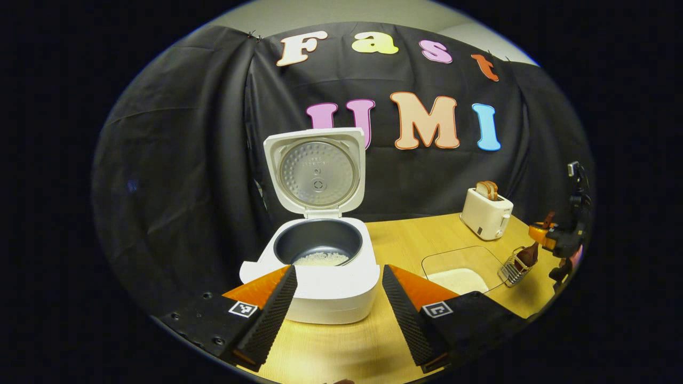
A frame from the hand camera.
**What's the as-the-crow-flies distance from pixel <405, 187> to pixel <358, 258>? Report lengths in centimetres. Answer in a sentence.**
The Euclidean distance from pixel <405, 187> to pixel <358, 258> measures 54.4 cm.

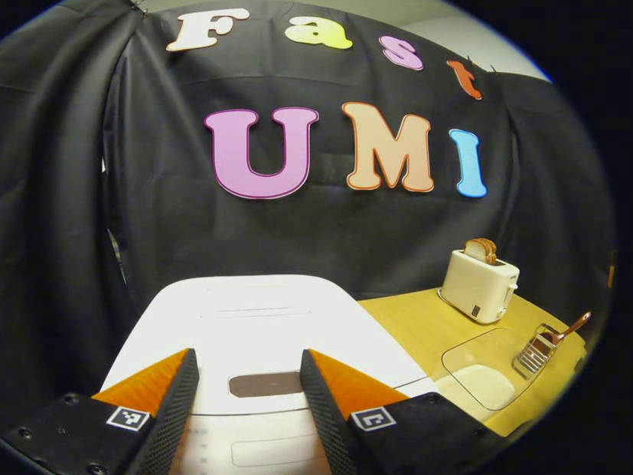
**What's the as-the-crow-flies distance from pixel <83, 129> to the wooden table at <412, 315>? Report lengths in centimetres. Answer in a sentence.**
The Euclidean distance from pixel <83, 129> to the wooden table at <412, 315> measures 95.0 cm.

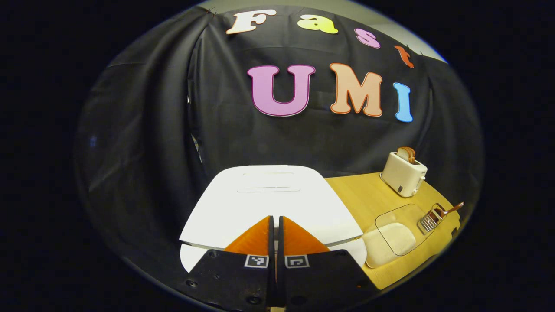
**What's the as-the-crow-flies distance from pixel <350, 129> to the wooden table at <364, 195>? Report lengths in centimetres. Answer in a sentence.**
The Euclidean distance from pixel <350, 129> to the wooden table at <364, 195> measures 35.8 cm.

